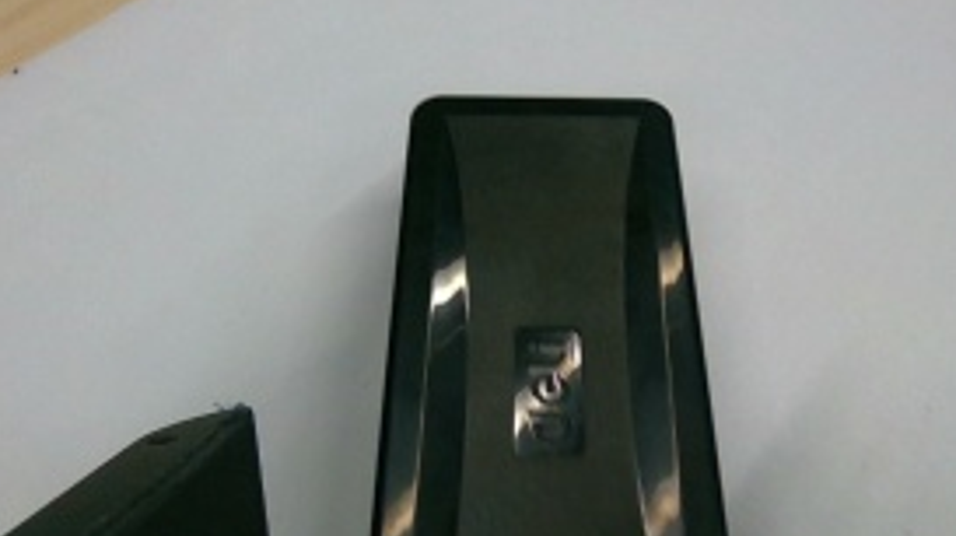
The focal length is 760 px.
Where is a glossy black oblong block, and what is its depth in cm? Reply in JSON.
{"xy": [562, 492], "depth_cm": 11.1}
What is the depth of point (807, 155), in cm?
18.4
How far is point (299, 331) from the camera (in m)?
0.156
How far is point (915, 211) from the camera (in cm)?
17.7
